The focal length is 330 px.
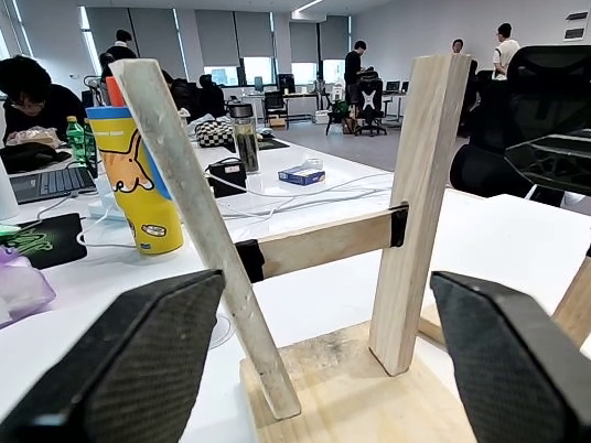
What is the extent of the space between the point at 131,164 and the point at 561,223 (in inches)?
25.97

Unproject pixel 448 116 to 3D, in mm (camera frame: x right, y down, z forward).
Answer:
(91, -62, 198)

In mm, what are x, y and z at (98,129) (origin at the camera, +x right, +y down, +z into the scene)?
(-252, -117, 469)

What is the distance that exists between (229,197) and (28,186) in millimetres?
556

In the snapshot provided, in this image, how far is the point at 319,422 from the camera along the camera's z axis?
20.9 centimetres

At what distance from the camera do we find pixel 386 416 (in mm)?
208

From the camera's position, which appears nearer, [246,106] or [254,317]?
[254,317]

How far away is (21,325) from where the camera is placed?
377 mm

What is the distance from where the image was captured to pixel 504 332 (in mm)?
58

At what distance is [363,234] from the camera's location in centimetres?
21.6

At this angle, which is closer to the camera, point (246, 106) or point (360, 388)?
point (360, 388)

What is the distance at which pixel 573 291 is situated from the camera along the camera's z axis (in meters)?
0.195

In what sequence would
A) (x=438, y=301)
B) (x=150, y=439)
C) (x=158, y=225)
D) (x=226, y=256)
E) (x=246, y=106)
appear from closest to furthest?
(x=150, y=439), (x=438, y=301), (x=226, y=256), (x=158, y=225), (x=246, y=106)

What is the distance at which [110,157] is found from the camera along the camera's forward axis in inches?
18.87

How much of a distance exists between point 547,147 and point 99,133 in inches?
19.42

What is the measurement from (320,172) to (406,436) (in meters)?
0.729

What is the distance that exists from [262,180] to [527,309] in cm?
88.5

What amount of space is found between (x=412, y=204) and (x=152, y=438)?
19.5 cm

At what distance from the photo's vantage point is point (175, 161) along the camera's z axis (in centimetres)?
16.4

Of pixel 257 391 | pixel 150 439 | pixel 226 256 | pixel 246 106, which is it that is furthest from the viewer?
pixel 246 106

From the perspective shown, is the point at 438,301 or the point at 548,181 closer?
the point at 438,301

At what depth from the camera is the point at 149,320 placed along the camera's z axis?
65mm

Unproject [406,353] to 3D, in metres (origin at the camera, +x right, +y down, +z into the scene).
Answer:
(0.084, 0.100, 0.238)
